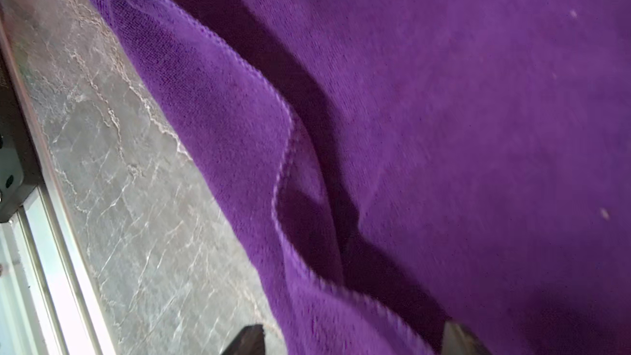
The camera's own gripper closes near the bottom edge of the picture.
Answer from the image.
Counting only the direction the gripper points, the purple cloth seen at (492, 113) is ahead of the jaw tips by 5.8 cm.
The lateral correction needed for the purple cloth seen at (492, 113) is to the right.
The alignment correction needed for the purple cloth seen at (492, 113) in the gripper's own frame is 5.4 cm right and 4.7 cm up.
